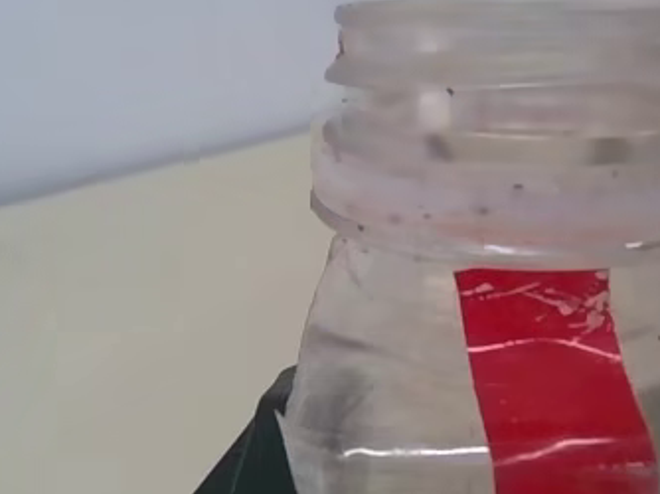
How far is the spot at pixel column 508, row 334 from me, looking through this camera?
Approx. 0.068 meters.
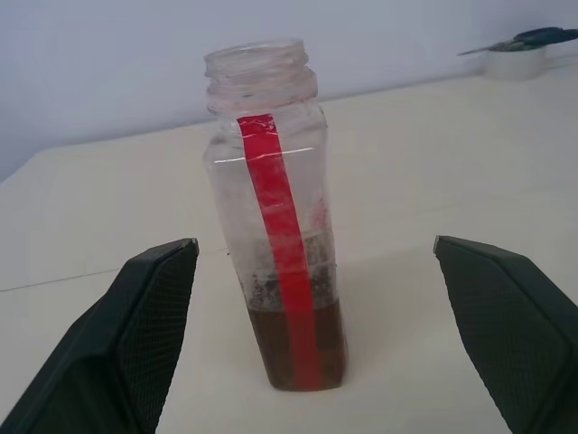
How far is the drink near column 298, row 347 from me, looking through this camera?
Approx. 0.168 meters.
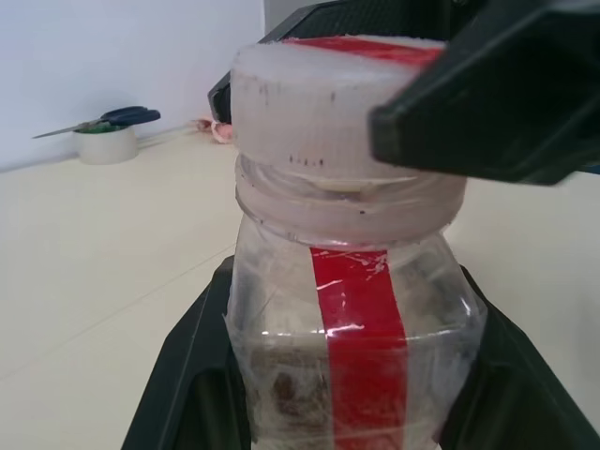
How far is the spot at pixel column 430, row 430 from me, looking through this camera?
Approx. 0.064 meters.
